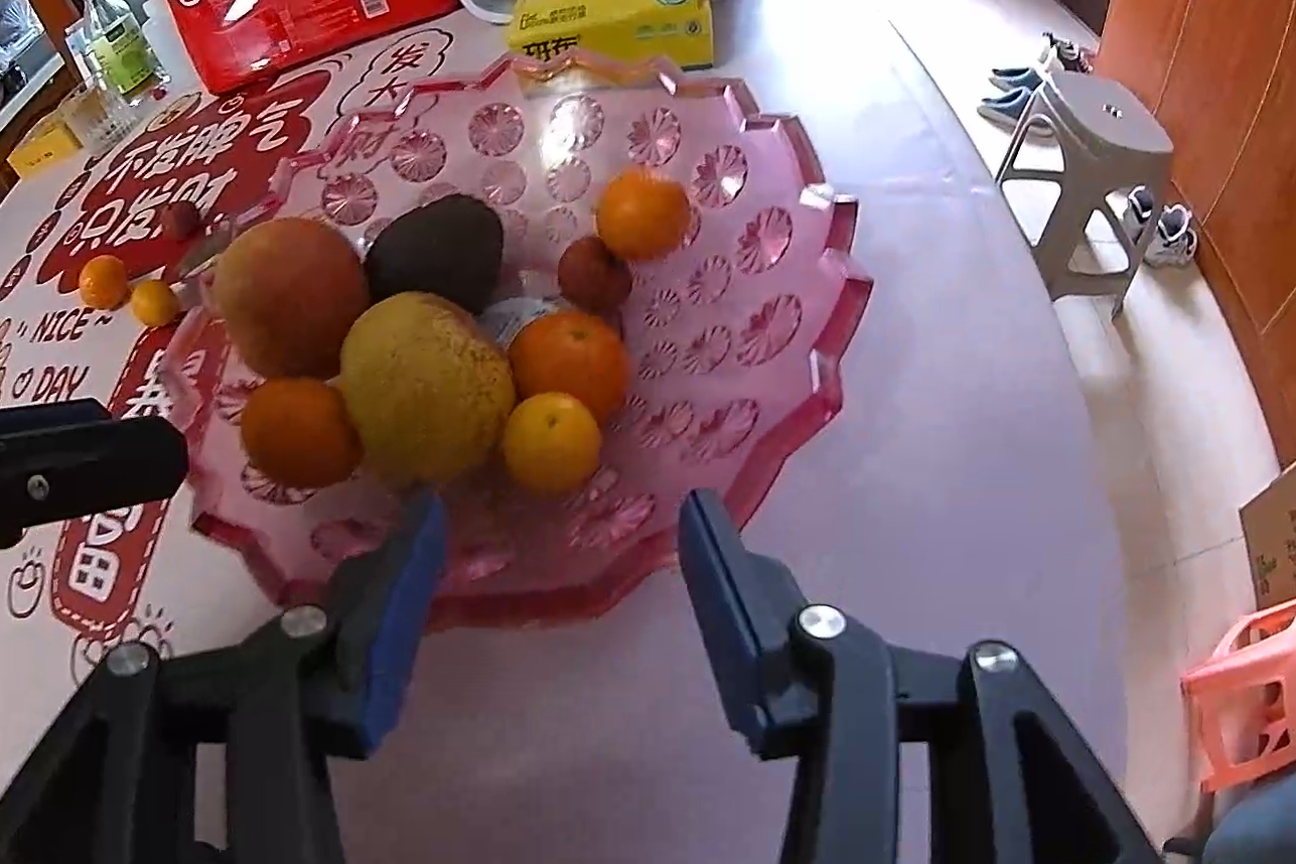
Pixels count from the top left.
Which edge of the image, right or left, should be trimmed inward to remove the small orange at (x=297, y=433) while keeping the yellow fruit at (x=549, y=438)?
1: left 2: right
1: left
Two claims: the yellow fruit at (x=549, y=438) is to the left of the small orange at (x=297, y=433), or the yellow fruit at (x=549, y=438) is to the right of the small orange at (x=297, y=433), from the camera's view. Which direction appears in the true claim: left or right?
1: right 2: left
1: right
